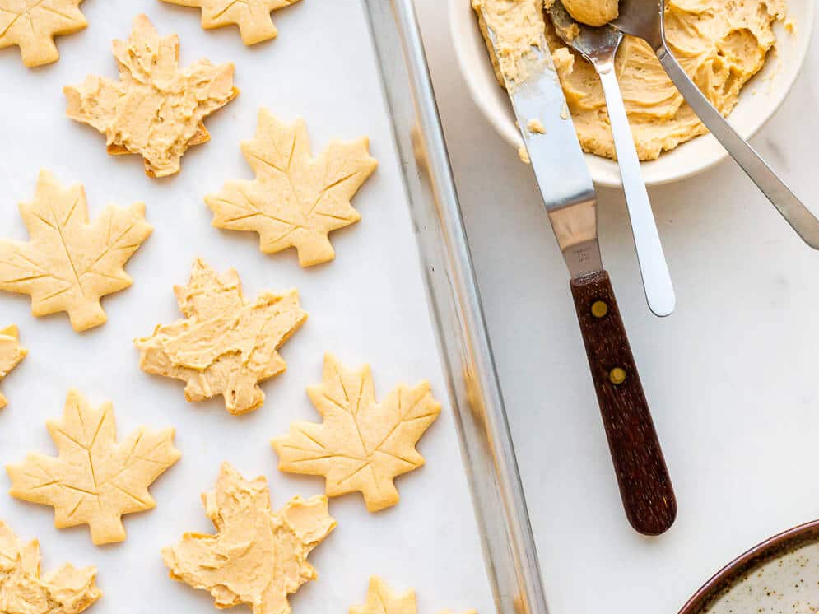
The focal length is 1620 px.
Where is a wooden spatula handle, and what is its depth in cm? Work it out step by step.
Location: (624, 409)
Opposite edges: (588, 276), (656, 533)
Apparent span = √((656 − 588)² + (533 − 276)²) = 266 px
Real span ≈ 10.4 cm
Depth = focal length × real span / apparent span = 1620 × 10.4 / 266 = 63.3 cm
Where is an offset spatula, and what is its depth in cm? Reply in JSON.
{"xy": [584, 268], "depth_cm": 62.6}
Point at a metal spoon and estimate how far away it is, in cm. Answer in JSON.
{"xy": [625, 146], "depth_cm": 61.6}
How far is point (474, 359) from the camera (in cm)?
61.9
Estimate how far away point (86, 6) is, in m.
0.626
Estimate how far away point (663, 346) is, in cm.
65.9
